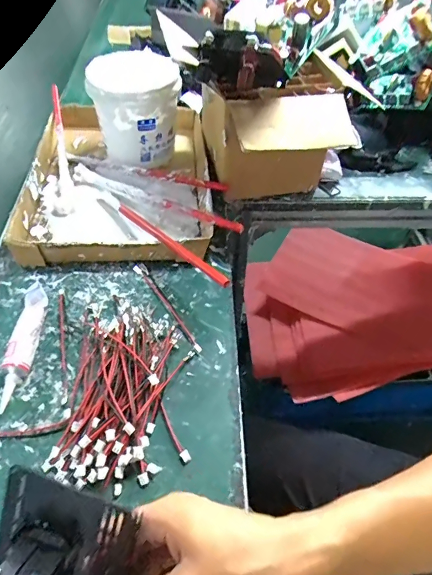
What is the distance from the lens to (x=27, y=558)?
24.2cm

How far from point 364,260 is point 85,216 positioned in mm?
804

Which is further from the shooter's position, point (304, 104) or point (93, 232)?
point (93, 232)

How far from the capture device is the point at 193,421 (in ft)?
1.197

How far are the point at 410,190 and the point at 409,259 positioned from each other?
0.521 m

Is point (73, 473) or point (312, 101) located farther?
point (312, 101)

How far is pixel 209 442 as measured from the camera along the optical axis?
35.5 cm

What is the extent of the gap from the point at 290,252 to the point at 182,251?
676mm

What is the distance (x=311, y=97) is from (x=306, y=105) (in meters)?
0.012

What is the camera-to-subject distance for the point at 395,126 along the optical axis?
64.1 cm

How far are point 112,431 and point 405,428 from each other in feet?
3.454

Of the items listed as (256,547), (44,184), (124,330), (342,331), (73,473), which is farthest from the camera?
(342,331)

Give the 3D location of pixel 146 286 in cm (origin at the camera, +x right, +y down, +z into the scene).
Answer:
(-8.1, -0.2, 46.0)

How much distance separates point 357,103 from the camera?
64.5cm

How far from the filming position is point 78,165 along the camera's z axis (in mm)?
566

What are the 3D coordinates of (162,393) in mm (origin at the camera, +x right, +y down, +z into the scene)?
(-51, 101, 378)

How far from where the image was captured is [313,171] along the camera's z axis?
56.5 cm

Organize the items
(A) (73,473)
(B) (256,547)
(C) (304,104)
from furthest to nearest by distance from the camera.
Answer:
(C) (304,104) → (A) (73,473) → (B) (256,547)

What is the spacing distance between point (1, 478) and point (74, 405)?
7.8 cm

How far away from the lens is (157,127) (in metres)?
0.555

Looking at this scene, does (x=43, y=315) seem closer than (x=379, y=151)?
Yes

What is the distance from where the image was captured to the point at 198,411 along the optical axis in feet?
1.217

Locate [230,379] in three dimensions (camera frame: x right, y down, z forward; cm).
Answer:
(1.4, 9.0, 38.9)
